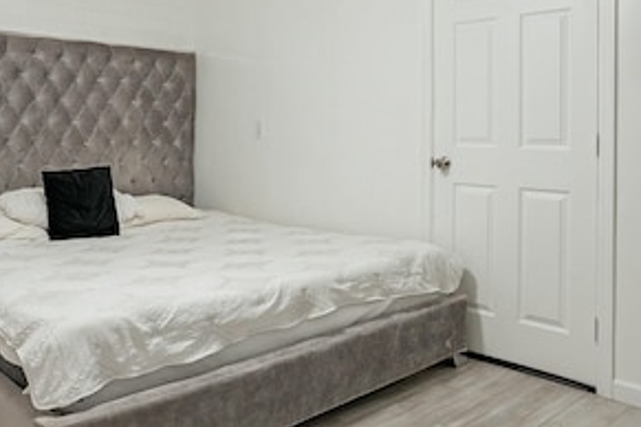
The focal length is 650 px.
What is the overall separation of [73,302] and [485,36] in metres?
2.37

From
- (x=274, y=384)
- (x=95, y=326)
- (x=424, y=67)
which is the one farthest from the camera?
(x=424, y=67)

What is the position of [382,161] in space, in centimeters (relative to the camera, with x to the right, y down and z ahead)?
(33, -31, 380)

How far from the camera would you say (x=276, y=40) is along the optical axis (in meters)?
4.24

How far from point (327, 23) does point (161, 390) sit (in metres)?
2.60

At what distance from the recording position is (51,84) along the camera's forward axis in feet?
12.6

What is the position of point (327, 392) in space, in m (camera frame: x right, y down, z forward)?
(0.00, 0.67, 2.66)

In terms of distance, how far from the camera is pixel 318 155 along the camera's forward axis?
411 centimetres

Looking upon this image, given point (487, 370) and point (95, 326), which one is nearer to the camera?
point (95, 326)

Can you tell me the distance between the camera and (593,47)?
119 inches

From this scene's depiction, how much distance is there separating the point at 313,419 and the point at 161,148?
2.44 meters

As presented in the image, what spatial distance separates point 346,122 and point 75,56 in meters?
1.78

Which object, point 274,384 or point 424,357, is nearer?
point 274,384

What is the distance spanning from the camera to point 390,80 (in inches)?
146

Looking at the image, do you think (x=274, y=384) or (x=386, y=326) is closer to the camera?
(x=274, y=384)

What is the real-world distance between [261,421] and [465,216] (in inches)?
64.4

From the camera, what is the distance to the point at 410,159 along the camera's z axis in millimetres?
3685

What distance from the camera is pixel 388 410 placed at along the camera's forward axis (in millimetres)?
2928

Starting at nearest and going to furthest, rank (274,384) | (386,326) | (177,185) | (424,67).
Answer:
(274,384) → (386,326) → (424,67) → (177,185)

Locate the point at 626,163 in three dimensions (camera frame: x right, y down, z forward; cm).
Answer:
(127, -23, 301)

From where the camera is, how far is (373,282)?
290 centimetres

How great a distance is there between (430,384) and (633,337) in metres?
0.87

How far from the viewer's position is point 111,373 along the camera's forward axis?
6.34ft
